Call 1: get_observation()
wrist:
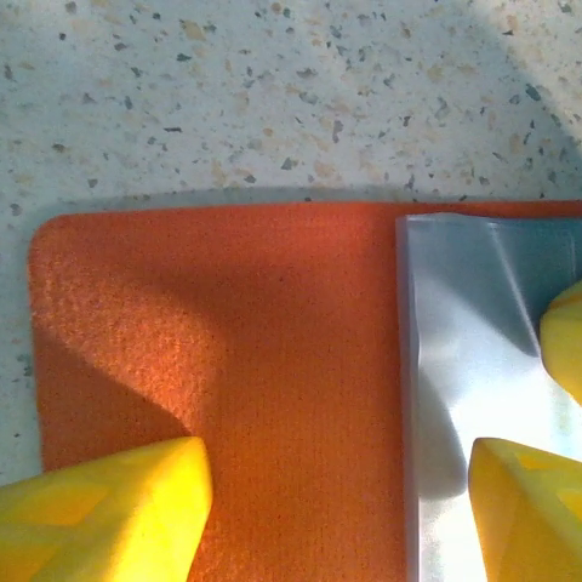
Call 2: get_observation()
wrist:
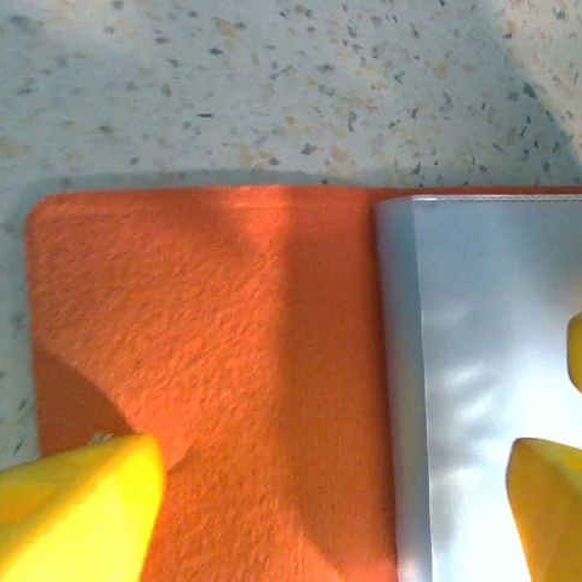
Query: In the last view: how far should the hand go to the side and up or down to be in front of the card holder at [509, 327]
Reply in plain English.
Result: Needs 1.6 inches to the right and 0.5 inches up to point at the card holder at [509, 327].
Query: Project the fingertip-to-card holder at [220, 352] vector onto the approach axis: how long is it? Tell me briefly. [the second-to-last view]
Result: 0.4 inches forward.
